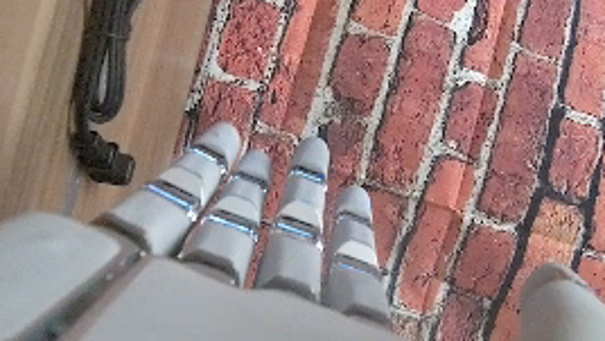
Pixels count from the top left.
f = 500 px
> The bundled coil near (114,3) or the spot at (518,102), farther from camera?
spot at (518,102)
> The spot at (506,235) — depth? Answer in inches.
23.3
> I want the depth gap: how far behind the spot at (93,188) is the spot at (434,226)? Answer in inches.
10.3
> Tell which is farther away: the spot at (114,82) or the spot at (305,84).
spot at (305,84)
> Find the depth of the spot at (195,19). Answer in inches.
20.2
> What distance separates the bundled coil near (114,3) from the spot at (93,188)? Answer in inches.
4.9
